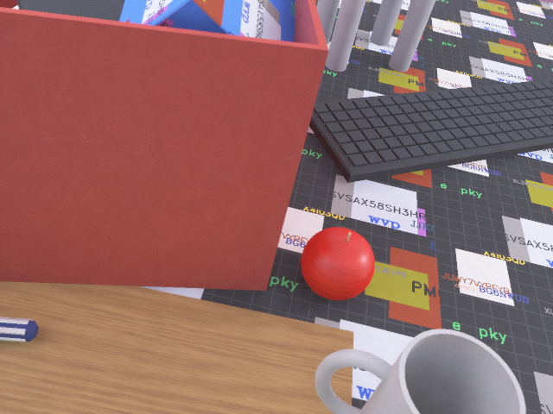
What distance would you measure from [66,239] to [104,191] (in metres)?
0.058

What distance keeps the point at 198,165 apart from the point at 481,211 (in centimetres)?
35.0

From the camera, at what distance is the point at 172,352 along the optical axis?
0.364m

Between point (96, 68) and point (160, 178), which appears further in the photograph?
point (160, 178)

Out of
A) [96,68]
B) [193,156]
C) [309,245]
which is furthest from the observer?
[309,245]

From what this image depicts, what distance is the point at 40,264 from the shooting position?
36.9 cm

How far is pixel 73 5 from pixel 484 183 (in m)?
0.452

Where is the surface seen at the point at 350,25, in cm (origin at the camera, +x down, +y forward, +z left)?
(-23.4, 64.2, -9.5)

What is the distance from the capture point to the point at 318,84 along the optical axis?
0.899 feet

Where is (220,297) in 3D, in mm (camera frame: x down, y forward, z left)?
(74, 404, 45)

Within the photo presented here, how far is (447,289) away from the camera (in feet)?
1.475

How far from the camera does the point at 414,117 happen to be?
1.995ft

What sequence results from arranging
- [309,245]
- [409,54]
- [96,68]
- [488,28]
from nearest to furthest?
[96,68] → [309,245] → [409,54] → [488,28]

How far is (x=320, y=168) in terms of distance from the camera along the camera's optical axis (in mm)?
538

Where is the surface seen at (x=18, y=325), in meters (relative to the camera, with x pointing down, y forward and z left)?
(0.082, 0.343, 0.178)

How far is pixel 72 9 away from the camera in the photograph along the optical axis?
1.163ft

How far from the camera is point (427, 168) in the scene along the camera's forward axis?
564mm

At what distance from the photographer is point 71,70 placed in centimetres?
25.8

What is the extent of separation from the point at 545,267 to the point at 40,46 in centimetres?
47.3

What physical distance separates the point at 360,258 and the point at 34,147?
0.241 metres

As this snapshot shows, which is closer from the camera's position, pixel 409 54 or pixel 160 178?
pixel 160 178

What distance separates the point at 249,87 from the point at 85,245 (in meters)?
0.175
